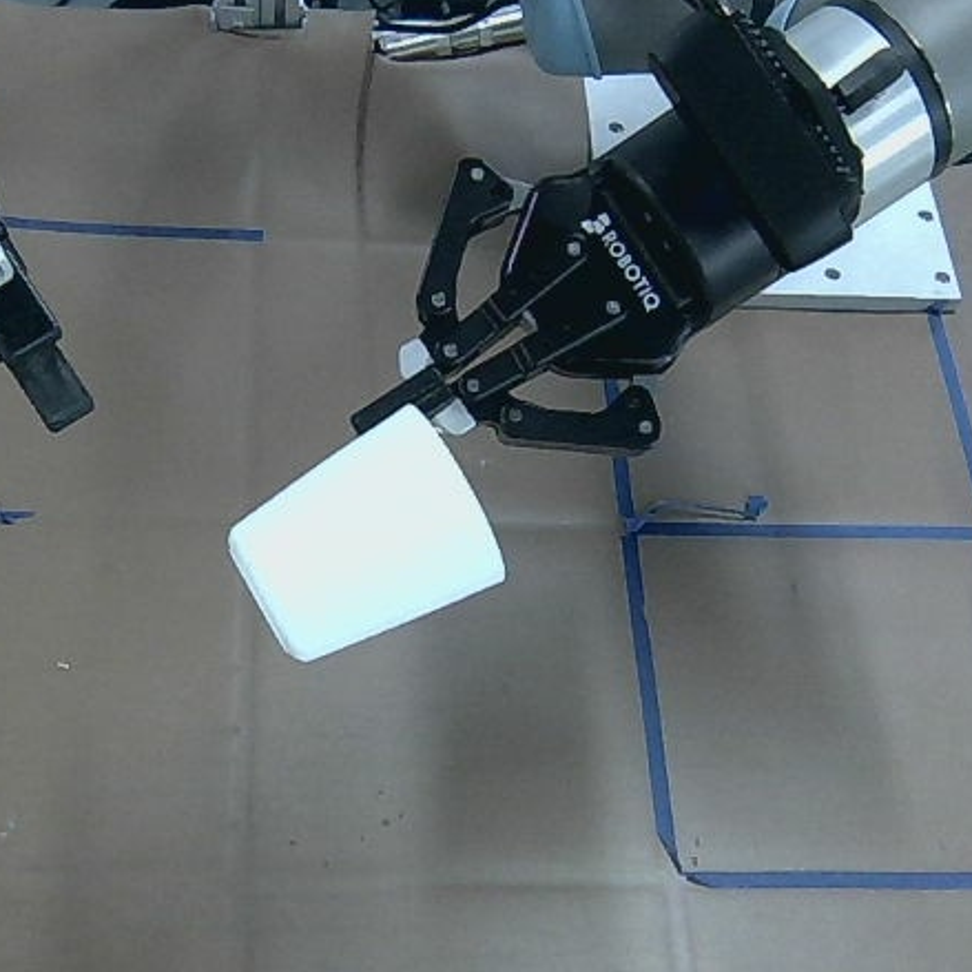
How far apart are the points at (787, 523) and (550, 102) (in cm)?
38.7
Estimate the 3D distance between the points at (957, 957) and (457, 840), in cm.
28.3
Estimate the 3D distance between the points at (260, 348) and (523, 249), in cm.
49.4
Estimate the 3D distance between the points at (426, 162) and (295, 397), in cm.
23.0
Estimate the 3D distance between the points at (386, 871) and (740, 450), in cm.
38.5
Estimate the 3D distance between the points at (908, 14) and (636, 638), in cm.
45.7
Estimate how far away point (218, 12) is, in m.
1.186
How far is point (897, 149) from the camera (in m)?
0.549
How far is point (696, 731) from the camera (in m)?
0.912
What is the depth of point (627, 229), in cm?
56.6
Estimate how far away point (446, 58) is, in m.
1.155
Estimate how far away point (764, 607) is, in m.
0.960
